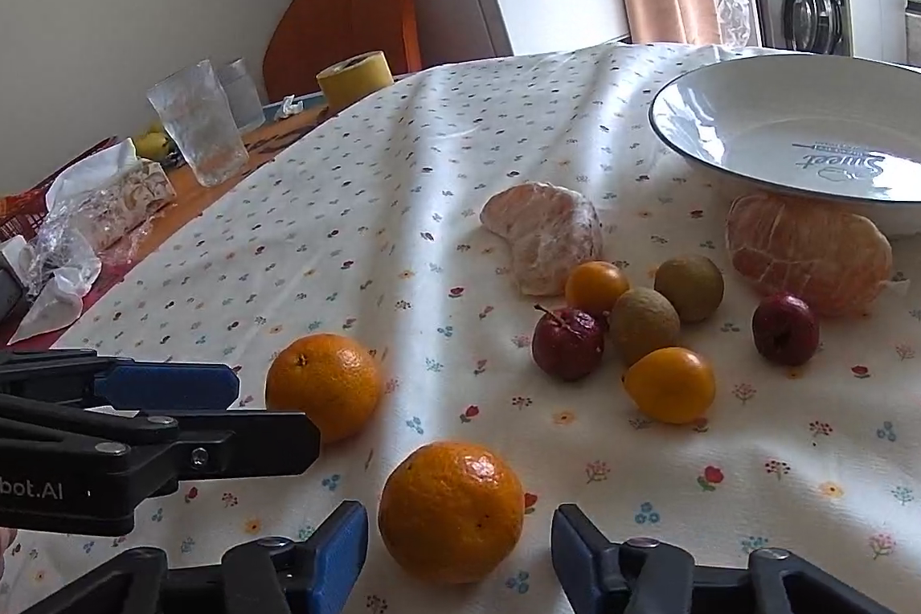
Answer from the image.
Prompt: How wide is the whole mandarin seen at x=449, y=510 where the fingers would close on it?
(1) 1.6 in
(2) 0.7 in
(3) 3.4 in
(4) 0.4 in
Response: 1

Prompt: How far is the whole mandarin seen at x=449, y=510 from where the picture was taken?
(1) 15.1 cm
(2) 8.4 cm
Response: 1

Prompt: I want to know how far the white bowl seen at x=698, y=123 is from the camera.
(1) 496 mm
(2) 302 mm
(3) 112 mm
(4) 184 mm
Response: 2

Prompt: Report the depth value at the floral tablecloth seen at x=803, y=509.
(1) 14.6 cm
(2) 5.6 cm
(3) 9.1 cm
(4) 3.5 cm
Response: 1

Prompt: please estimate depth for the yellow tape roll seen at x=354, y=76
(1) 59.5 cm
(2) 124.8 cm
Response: 1

